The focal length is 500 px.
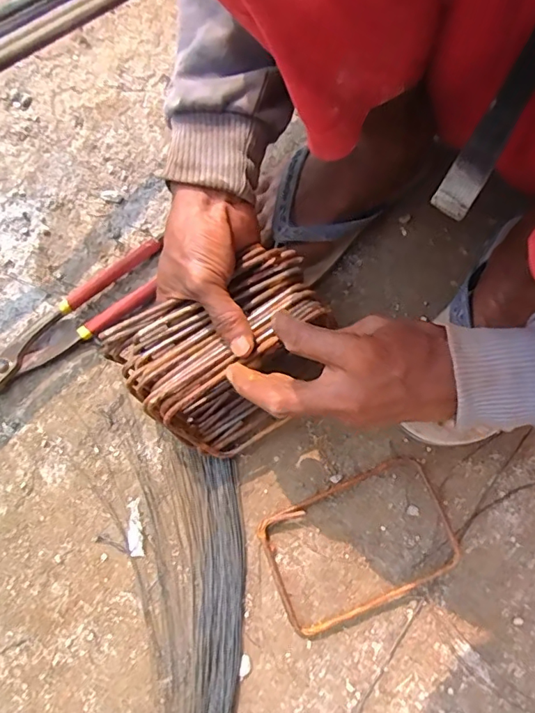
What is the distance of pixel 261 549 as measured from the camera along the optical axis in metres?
0.419

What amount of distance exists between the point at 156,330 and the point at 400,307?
23.8cm

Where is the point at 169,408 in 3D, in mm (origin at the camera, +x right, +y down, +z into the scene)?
(-71, 38, 365)

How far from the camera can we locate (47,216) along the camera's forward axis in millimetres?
510

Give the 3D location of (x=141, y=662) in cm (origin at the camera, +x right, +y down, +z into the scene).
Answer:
(-10.0, 24.2, 39.7)

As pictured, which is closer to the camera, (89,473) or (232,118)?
(232,118)

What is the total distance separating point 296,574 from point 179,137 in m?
0.349

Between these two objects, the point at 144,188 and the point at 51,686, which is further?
the point at 144,188

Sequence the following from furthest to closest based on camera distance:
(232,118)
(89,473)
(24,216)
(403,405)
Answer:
1. (24,216)
2. (89,473)
3. (232,118)
4. (403,405)

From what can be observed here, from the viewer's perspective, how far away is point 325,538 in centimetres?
42.0

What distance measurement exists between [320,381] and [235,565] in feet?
0.630

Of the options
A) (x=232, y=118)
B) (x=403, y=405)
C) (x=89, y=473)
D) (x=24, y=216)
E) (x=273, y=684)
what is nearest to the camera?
(x=403, y=405)

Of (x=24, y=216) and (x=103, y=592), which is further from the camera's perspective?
(x=24, y=216)

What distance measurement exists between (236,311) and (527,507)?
0.982ft

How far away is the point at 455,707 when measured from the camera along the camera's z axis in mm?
383

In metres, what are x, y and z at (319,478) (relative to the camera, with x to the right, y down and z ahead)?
(0.045, 0.106, 0.437)

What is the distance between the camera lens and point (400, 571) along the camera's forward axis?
412mm

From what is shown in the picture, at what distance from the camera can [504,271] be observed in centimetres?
41.6

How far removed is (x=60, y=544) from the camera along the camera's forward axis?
42.6 cm

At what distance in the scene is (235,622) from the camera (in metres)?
0.392

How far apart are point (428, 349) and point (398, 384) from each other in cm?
3.0

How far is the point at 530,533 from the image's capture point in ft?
1.374

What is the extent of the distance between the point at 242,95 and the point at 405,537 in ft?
1.191
